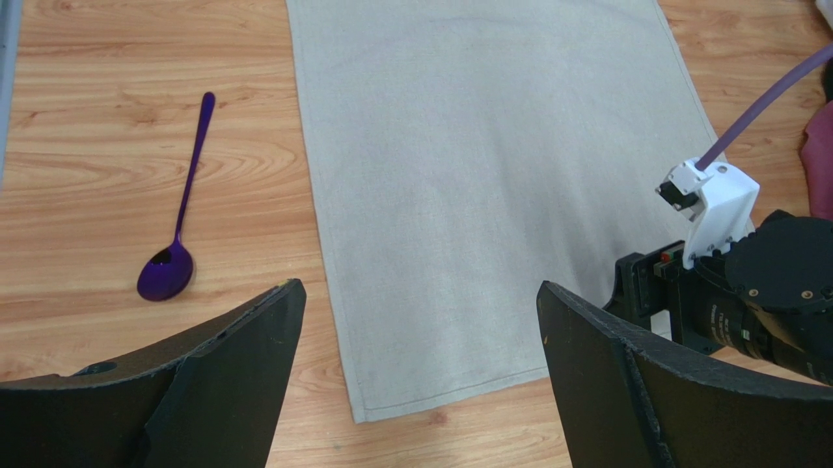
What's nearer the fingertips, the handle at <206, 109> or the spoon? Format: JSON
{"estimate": "spoon"}
